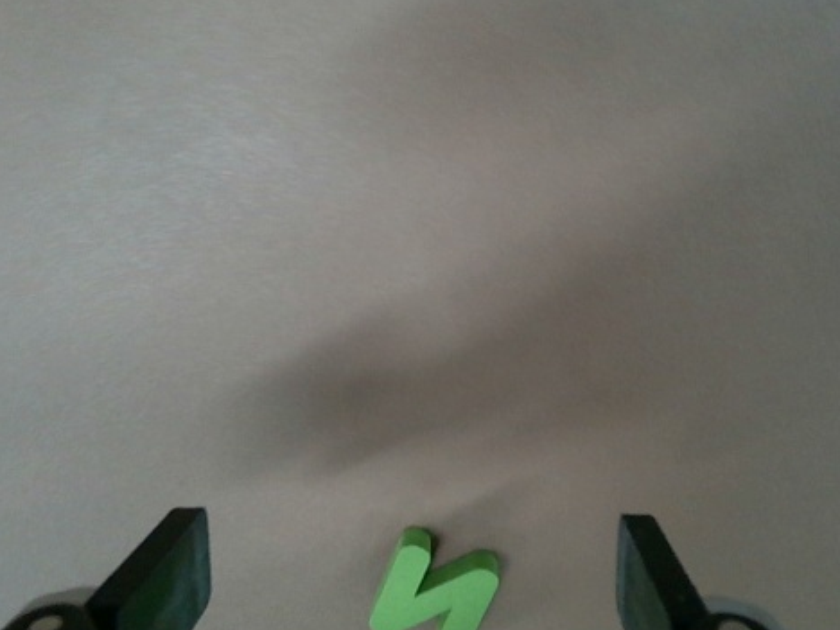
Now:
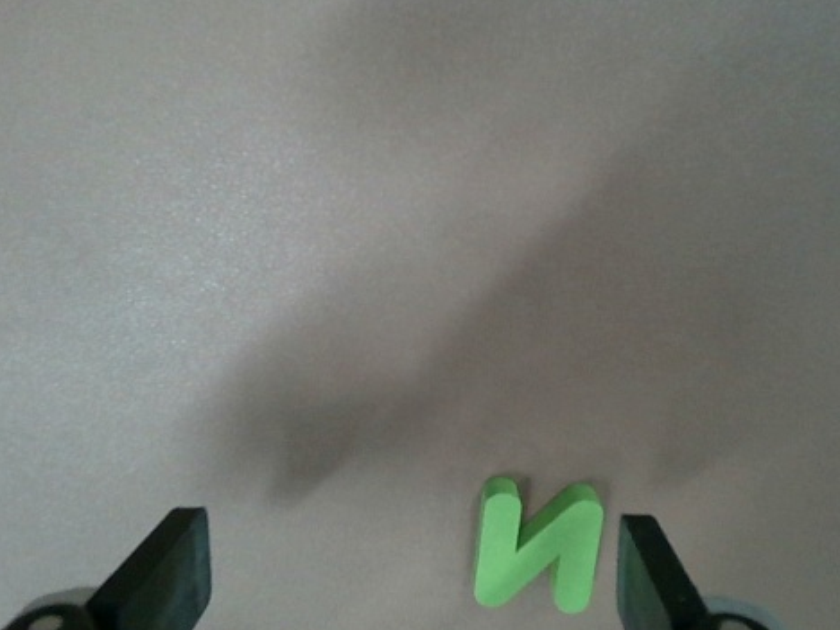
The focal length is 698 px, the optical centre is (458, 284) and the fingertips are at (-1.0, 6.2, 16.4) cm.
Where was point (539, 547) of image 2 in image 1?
[435, 598]
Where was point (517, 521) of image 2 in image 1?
[423, 571]
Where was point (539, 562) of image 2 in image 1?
[432, 610]
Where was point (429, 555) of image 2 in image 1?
[339, 579]
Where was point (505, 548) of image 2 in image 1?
[406, 591]
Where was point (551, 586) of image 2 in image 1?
out of view
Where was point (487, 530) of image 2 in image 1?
[394, 573]
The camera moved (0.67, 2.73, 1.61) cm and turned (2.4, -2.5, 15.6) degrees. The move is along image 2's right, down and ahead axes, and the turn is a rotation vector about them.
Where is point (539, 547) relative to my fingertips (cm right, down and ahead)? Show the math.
In image 1: (435, 598)
Lens distortion: small
Corrected for the turn = (435, 598) rotated by (-2.4, 2.5, -15.6) degrees = (556, 625)
Disparity in y = 625 - 547 = 78 px
Pixels from centre = 625 - 284 = 341 px
Depth = (focal length · move down - pixels from centre · move ahead) / disparity = (698 · 2.73 - 341 · 1.61) / 78 = (1905.54 - 549.01) / 78 = 1356.53 / 78 = 17.4 cm
Right of the camera = (x - centre x) · depth / focal length = (539 - 458) · 17.4 / 698 = 2.0 cm
Down from the camera = (y - centre y) · depth / focal length = (547 - 284) · 17.4 / 698 = 6.6 cm
Offset = (right, down, depth) - fingertips = (2.0, 6.6, 17.4) - (-1.0, 6.2, 16.4) = (3.0, 0.4, 1.0) cm
Would closing now pinch that exact spot? maybe
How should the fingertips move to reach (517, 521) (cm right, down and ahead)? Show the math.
In image 1: (423, 571)
Lens distortion: small
Corrected for the turn = (423, 571) rotated by (-2.4, 2.5, -15.6) degrees = (537, 600)
Disparity in y = 600 - 521 = 79 px
Pixels from centre = 600 - 284 = 316 px
Depth = (focal length · move down - pixels from centre · move ahead) / disparity = (698 · 2.73 - 316 · 1.61) / 79 = (1905.54 - 508.76) / 79 = 1396.78 / 79 = 17.7 cm
Right of the camera = (x - centre x) · depth / focal length = (517 - 458) · 17.7 / 698 = 1.5 cm
Down from the camera = (y - centre y) · depth / focal length = (521 - 284) · 17.7 / 698 = 6.0 cm
Offset = (right, down, depth) - fingertips = (1.5, 6.0, 17.7) - (-1.0, 6.2, 16.4) = (2.5, -0.2, 1.3) cm
Would closing now pinch that exact spot? maybe
